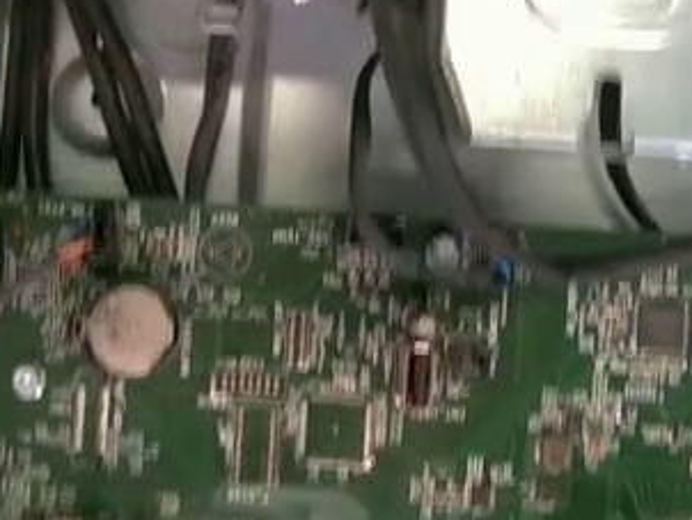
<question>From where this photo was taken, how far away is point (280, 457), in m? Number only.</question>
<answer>0.213</answer>
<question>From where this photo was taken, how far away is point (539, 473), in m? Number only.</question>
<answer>0.218</answer>
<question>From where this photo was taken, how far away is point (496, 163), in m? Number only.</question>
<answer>0.229</answer>
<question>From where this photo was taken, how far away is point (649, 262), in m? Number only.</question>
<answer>0.210</answer>
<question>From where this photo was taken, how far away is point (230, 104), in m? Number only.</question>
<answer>0.225</answer>
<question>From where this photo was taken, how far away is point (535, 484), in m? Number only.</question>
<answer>0.218</answer>
